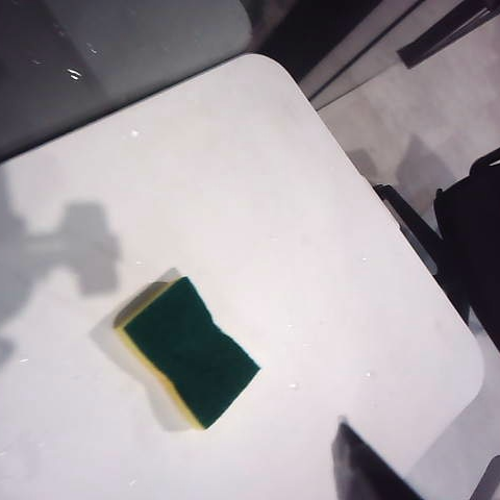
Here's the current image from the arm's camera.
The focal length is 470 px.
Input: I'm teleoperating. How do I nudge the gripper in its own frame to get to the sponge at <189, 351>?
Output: right 2 millimetres, down 175 millimetres, forward 228 millimetres
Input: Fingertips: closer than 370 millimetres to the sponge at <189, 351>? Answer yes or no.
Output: yes
